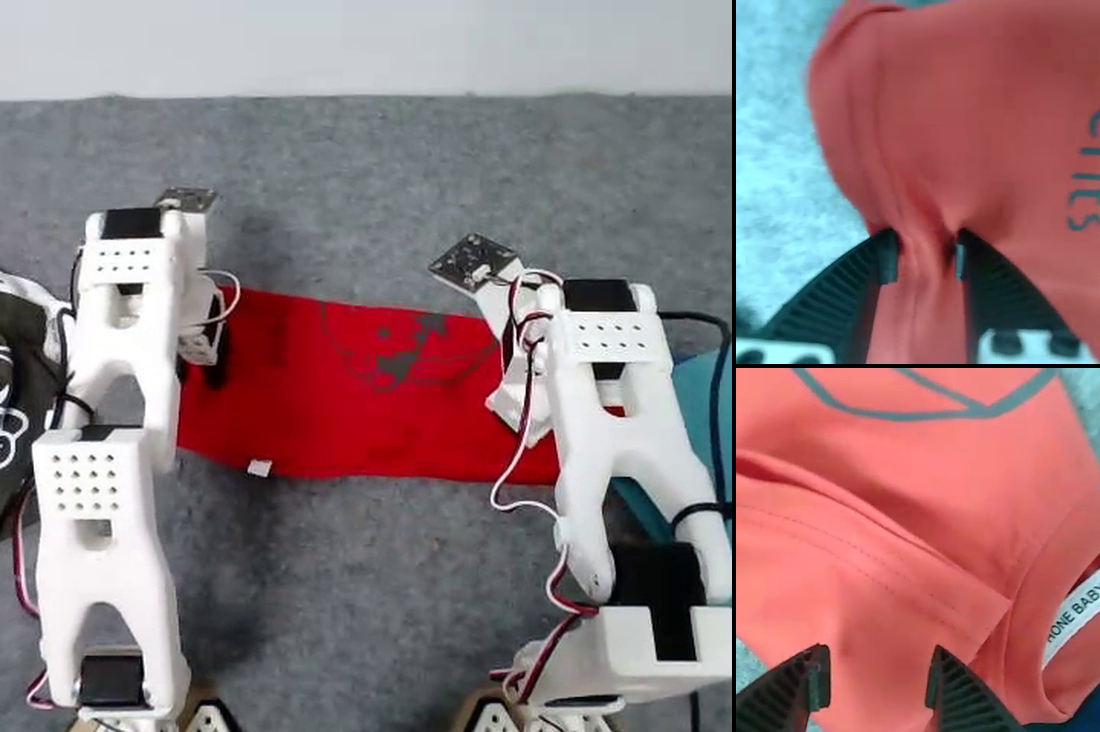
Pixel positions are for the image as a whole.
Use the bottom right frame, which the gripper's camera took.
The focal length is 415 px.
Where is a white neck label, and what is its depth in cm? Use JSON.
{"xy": [1091, 610], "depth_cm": 14.9}
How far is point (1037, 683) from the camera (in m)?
0.16
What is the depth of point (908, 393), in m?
0.13
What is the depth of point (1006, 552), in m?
0.15
